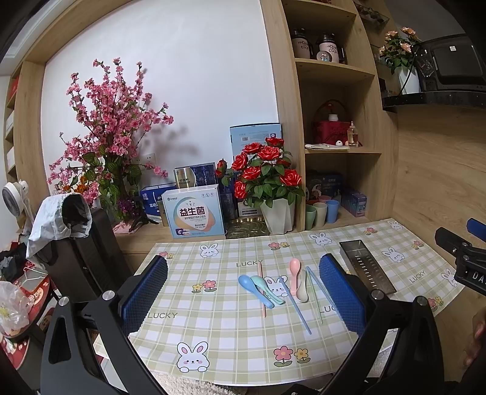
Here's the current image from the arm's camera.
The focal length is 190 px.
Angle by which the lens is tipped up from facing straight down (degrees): 72
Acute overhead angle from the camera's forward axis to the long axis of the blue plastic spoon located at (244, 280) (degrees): 34
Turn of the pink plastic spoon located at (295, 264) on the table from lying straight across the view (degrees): 81
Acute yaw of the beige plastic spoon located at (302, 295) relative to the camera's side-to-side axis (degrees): 79
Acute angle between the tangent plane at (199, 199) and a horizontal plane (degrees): 87
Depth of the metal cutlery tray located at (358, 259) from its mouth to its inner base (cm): 3.2
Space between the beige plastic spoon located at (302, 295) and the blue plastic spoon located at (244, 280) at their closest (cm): 7.2
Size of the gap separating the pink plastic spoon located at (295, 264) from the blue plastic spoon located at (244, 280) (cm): 6.2
